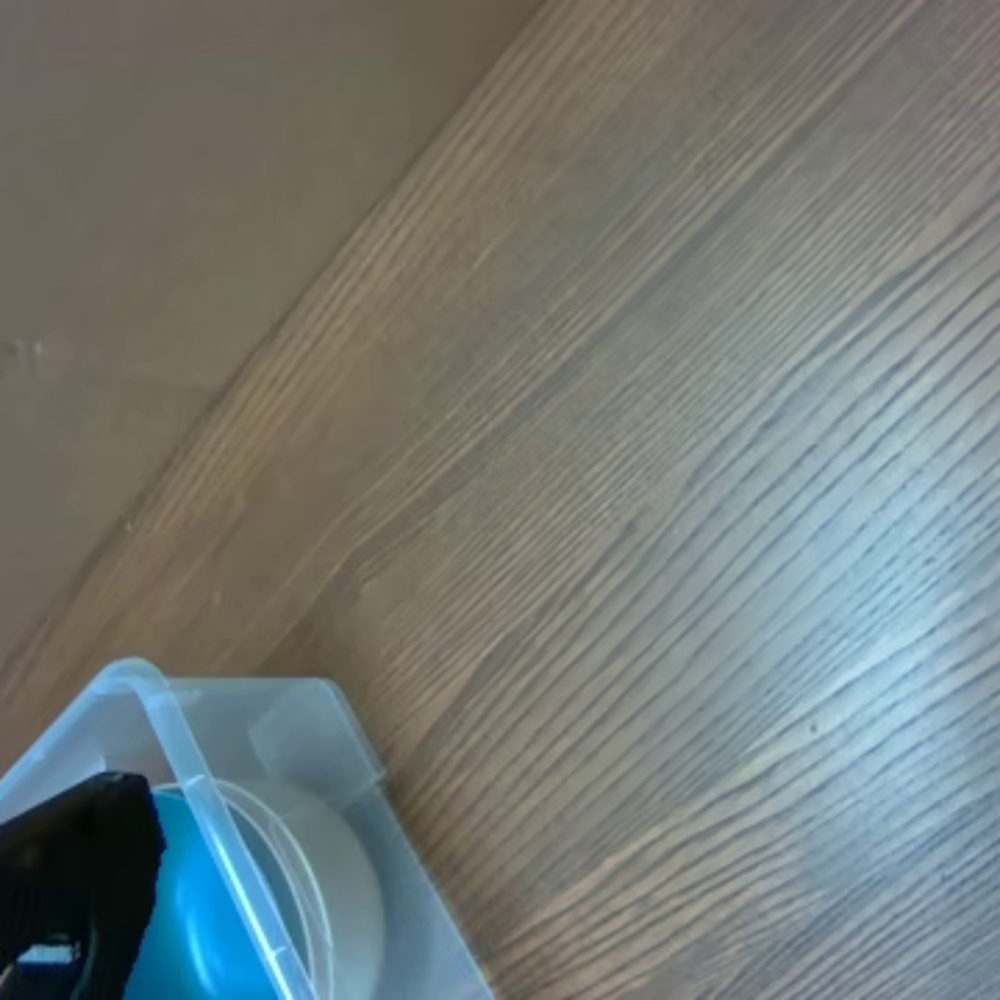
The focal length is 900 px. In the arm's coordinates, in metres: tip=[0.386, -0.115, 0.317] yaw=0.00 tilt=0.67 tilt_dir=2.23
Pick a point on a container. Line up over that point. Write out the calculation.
Container: at (251, 748)
Going straight down, the gripper lands at: (906, 634)
Gap right in the picture ≈ -0.324 m
Gap up in the picture ≈ -0.068 m
Picture right, in the arm's axes = (cos(yaw), sin(yaw)) = (cos(0.00), sin(0.00)) = (1.000, 0.000)
Picture up, in the arm's axes = (-sin(yaw), cos(yaw)) = (0.000, 1.000)
Move = gap right × picture right + gap up × picture up = -0.324 × (1.000, 0.000) + (-0.068) × (0.000, 1.000) = (-0.324, -0.068) m
New position = tip + move = (0.386, -0.115) + (-0.324, -0.068) = (0.062, -0.183) m
Length of the move = √((-0.324)² + (-0.068)²) = 0.331 m
Lined up before the move (within 0.02 m)? 0.331 ≥ 0.02, so no
